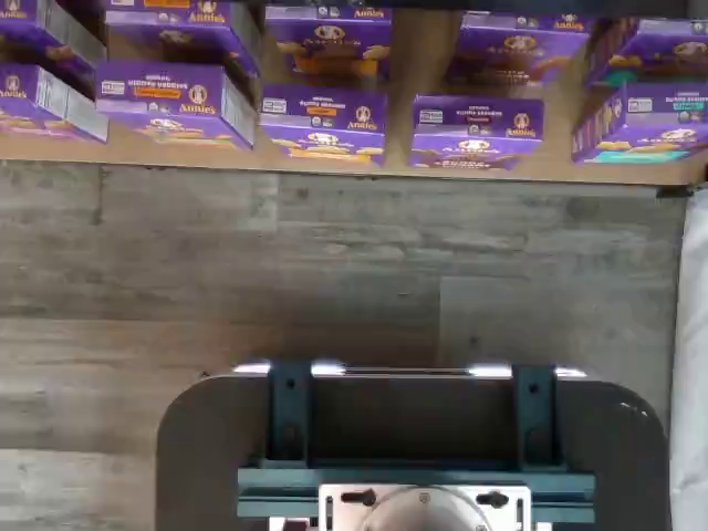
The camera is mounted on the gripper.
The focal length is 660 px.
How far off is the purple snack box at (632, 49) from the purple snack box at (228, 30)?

around 463 mm

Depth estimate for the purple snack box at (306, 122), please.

around 729 mm

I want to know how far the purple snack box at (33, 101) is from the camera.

around 722 mm

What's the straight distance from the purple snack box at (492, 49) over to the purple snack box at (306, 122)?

around 240 mm

